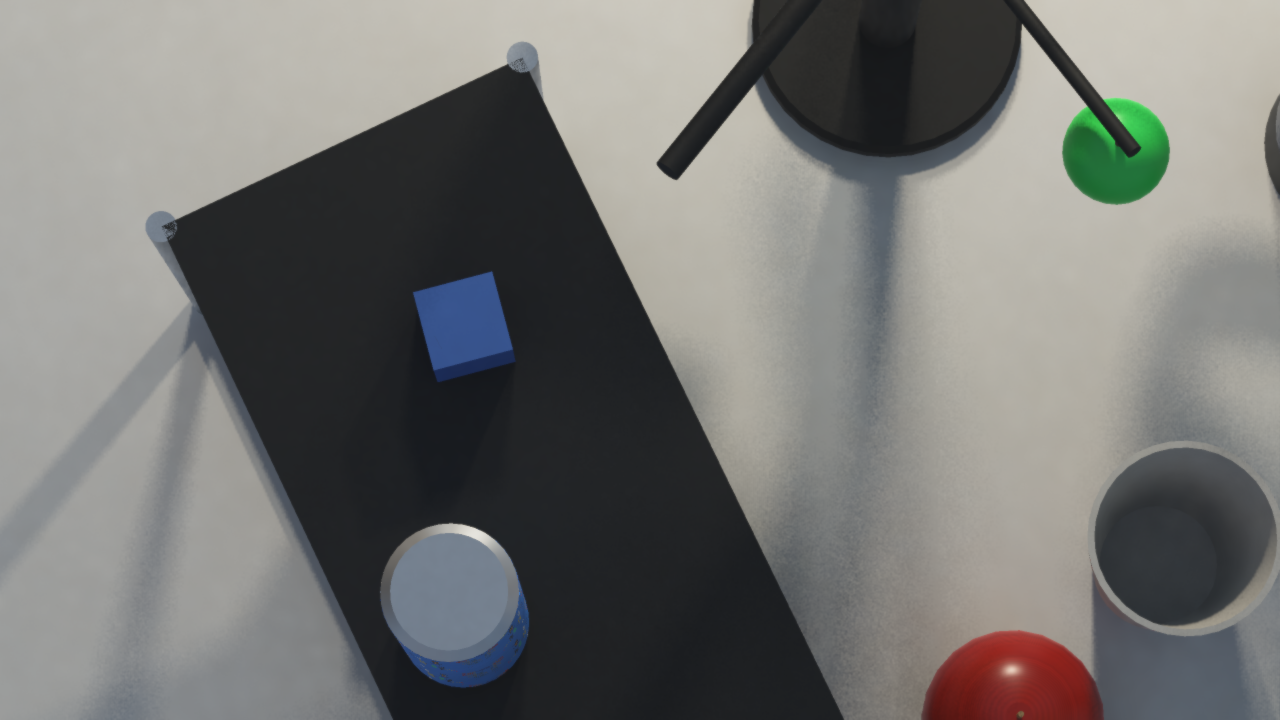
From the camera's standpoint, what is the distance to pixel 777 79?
80.43 inches

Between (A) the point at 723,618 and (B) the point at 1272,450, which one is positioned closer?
(A) the point at 723,618

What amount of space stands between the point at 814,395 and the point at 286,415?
0.298 m

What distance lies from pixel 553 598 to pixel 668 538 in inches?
2.10

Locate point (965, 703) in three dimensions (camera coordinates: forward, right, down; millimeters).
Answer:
(1945, 142, 150)

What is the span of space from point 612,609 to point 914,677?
23.5 centimetres

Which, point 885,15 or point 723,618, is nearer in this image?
point 723,618

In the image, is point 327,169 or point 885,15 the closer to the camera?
point 327,169

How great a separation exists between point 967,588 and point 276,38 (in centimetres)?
40.7

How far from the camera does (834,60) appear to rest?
2.044 m

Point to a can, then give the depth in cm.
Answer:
[455,605], 169.4 cm

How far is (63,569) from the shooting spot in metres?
2.025

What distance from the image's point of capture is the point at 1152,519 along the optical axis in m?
2.022

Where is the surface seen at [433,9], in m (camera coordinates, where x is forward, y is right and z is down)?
(2.063, -0.096, -0.162)

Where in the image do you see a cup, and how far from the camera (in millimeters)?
[1184,539], 2020 millimeters

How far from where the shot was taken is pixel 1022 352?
6.685 ft

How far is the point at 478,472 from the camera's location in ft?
6.026

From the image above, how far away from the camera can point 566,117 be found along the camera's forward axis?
6.743 ft

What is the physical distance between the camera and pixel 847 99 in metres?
2.041
